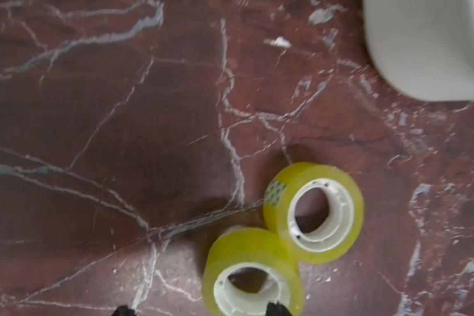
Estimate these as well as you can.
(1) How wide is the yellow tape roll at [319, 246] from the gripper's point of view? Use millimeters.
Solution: about 51 mm
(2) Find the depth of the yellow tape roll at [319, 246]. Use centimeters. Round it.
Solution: about 14 cm
